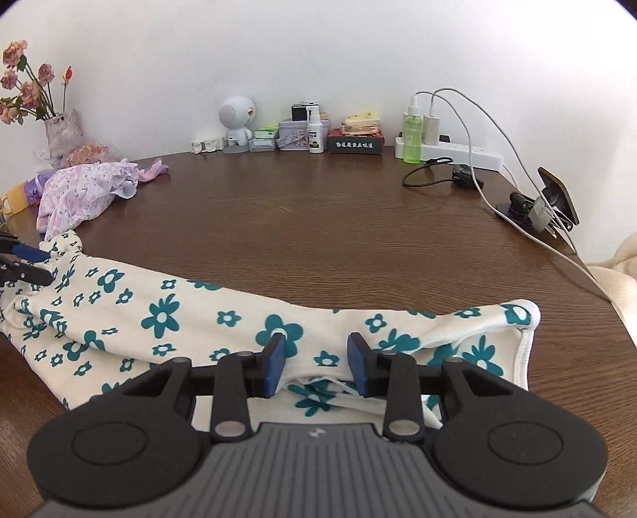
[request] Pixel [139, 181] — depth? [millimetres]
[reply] Seen from the camera, pixel [139, 181] lies at a depth of 503 mm.
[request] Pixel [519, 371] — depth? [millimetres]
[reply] Seen from the camera, pixel [519, 371] lies at a depth of 147 mm.
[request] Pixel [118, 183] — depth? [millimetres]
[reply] Seen from the camera, pixel [118, 183] lies at a depth of 414 mm.
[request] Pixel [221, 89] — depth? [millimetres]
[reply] Seen from the camera, pixel [221, 89] lies at a depth of 593 mm.
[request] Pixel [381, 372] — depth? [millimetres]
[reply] Seen from the camera, pixel [381, 372] lies at a depth of 89 mm.
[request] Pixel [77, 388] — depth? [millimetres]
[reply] Seen from the camera, pixel [77, 388] lies at a depth of 135 mm.
